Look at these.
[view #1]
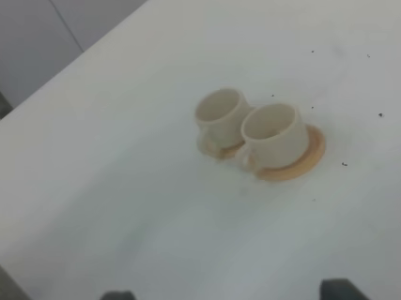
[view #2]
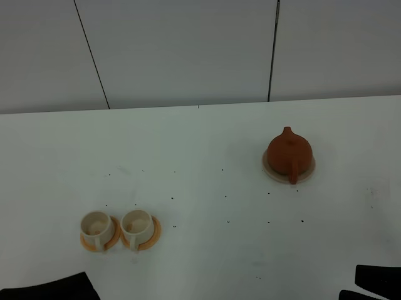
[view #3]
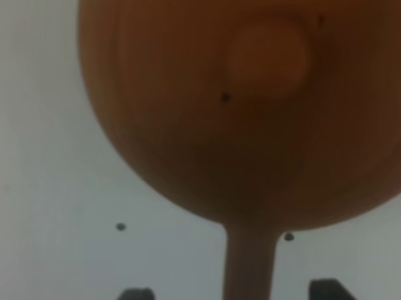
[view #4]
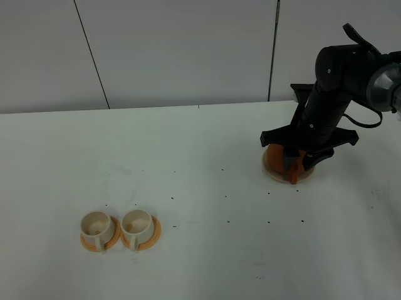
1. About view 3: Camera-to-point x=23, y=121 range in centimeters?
19.2 centimeters
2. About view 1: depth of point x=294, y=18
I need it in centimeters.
75.7 centimeters
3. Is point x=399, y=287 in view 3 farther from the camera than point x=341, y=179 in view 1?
no
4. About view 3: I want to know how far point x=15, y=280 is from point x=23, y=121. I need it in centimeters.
6.1 centimeters
